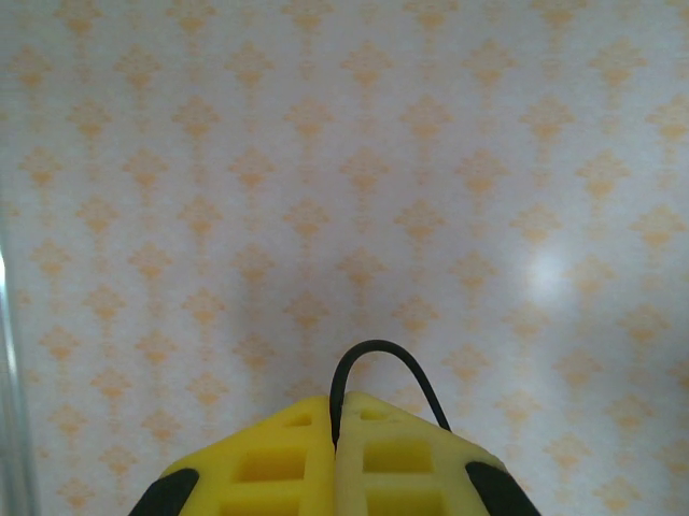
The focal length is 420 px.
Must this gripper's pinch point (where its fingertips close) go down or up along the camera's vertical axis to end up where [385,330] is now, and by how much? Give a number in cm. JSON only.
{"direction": "down", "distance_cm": 6.0}

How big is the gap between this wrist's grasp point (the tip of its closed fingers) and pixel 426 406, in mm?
523

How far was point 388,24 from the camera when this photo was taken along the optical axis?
19.36 inches

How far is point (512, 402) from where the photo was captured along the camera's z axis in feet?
1.85

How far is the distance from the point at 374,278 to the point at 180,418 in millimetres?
349

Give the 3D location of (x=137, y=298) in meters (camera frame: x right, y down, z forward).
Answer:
(-0.279, 0.054, 0.582)

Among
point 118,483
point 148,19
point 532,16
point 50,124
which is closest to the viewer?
point 532,16

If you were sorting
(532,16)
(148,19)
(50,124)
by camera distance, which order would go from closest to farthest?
(532,16)
(148,19)
(50,124)

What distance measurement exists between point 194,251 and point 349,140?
0.820ft

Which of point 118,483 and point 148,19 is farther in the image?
point 118,483

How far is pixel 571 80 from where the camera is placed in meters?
0.49

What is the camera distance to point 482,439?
1.892ft

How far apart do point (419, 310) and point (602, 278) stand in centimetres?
23.0

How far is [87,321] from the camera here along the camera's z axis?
0.59 meters

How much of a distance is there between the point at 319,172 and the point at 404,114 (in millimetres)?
125

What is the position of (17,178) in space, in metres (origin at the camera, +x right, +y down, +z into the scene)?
(-0.432, -0.108, 0.563)

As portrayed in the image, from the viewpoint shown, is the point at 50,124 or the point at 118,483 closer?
the point at 50,124

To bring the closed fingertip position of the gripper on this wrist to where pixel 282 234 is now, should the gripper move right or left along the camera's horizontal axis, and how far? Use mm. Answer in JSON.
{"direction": "left", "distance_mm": 75}

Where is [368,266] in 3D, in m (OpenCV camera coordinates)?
(0.038, 0.009, 0.549)

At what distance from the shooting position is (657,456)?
558 mm

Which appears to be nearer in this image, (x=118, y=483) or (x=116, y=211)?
(x=116, y=211)

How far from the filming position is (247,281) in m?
0.57

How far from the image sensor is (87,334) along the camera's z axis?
0.60 meters

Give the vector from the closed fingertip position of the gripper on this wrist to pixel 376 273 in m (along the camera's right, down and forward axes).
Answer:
(0.047, -0.016, 0.456)

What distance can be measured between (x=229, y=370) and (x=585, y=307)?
18.79 inches

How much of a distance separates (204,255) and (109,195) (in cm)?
14.9

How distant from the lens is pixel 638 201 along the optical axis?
19.85 inches
